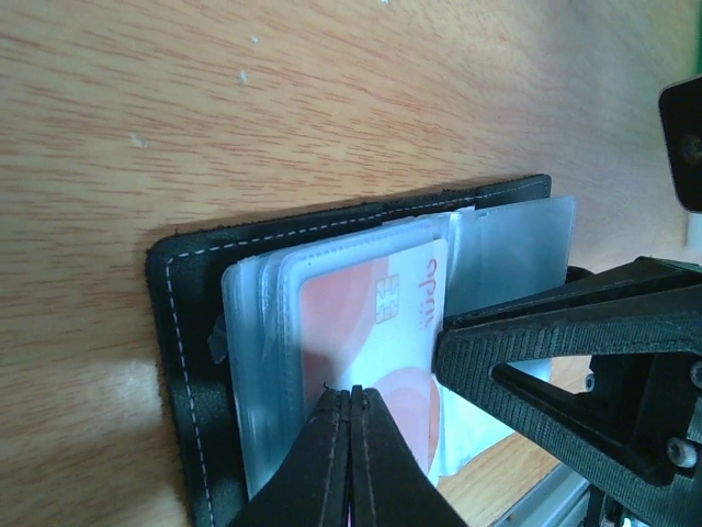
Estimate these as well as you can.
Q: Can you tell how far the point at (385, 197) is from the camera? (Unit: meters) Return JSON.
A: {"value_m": 0.114}
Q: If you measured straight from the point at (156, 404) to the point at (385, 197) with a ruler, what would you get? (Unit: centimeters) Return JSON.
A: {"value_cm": 7.2}
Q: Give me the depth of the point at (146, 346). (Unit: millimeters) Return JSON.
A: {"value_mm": 78}
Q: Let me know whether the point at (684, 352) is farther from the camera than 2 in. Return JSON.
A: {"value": true}
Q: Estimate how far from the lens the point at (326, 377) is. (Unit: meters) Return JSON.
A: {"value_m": 0.094}
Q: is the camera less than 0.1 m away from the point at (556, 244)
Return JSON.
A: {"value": false}
